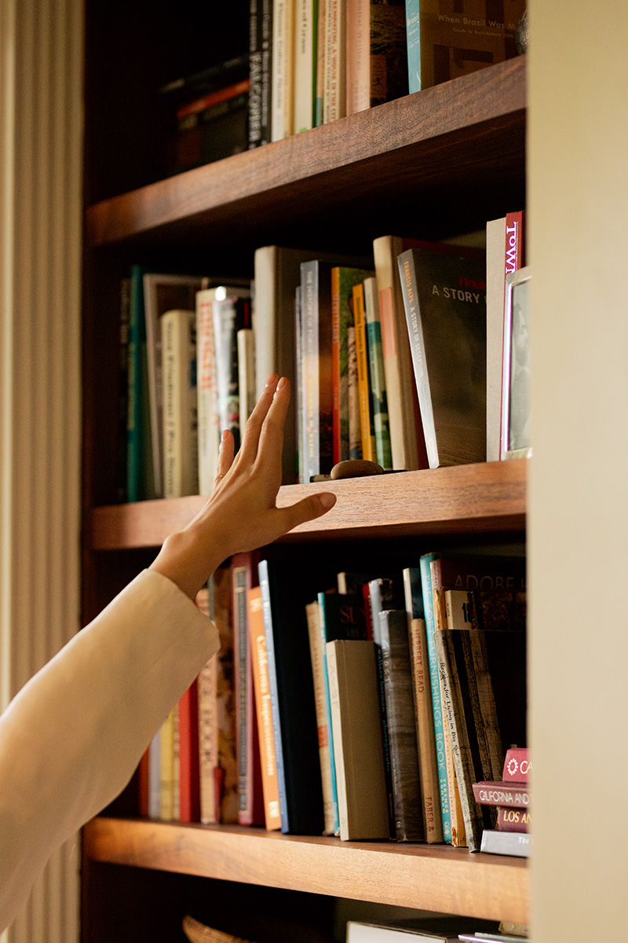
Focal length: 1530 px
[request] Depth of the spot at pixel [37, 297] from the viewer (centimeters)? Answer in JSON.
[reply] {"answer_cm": 177.4}
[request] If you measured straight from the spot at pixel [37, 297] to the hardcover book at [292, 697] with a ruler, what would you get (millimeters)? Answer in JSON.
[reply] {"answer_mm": 556}
